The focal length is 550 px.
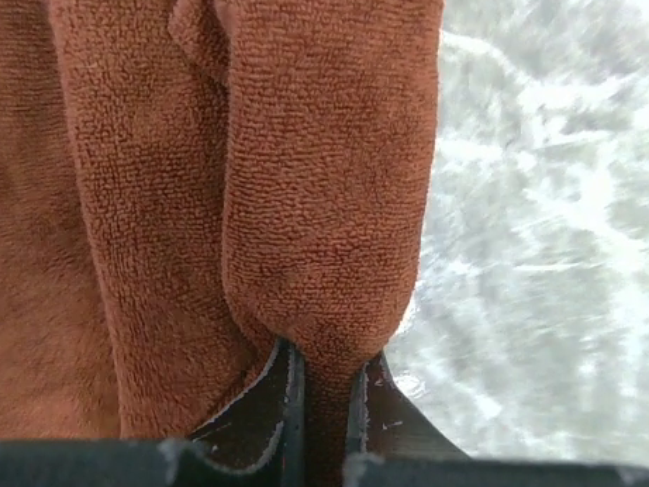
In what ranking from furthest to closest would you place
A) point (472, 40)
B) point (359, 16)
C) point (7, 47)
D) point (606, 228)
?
point (606, 228), point (472, 40), point (7, 47), point (359, 16)

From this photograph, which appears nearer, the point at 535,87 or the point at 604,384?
the point at 535,87

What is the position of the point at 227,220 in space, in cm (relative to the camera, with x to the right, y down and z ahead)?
(-2.0, -0.5, 11.9)

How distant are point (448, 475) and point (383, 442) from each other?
0.157 feet

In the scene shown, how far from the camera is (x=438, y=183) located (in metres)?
0.165

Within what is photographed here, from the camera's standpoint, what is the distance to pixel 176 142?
5.02 inches

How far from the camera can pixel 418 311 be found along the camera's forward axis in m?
0.172

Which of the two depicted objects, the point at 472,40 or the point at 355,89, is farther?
the point at 472,40

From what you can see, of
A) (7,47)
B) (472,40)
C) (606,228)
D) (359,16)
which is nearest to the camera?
(359,16)

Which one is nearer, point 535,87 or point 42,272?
point 42,272

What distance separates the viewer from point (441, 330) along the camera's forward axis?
0.574 ft

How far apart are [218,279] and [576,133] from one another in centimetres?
11.8

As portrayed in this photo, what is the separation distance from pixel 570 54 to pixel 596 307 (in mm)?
84

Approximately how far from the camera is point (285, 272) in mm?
118

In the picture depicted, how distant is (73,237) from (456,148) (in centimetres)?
10.8

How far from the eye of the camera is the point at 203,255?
132 millimetres

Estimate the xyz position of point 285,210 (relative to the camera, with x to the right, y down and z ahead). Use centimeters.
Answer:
(-0.8, -0.7, 11.5)

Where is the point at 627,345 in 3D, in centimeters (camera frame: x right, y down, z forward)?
(11.0, 3.7, 19.0)

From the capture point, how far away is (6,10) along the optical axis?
0.132 meters

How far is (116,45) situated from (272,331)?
0.229ft

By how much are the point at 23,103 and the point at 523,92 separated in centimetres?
13.3

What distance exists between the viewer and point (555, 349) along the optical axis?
185 mm

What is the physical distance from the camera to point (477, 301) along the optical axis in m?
0.175
